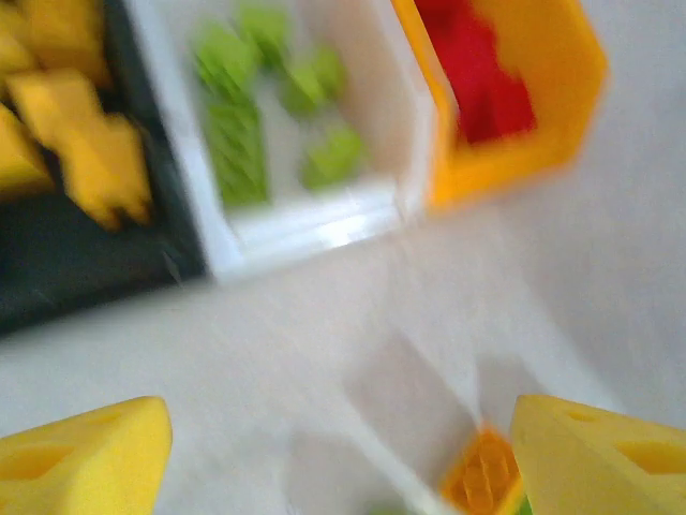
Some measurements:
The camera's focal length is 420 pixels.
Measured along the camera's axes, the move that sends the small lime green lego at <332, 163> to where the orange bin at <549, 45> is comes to 135 mm to the right, 81 mm up and 30 mm forward.
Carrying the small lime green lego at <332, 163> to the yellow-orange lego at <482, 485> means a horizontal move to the right in the frame.
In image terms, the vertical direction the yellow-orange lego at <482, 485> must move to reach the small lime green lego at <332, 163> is up.
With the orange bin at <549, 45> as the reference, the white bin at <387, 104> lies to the left in the picture.
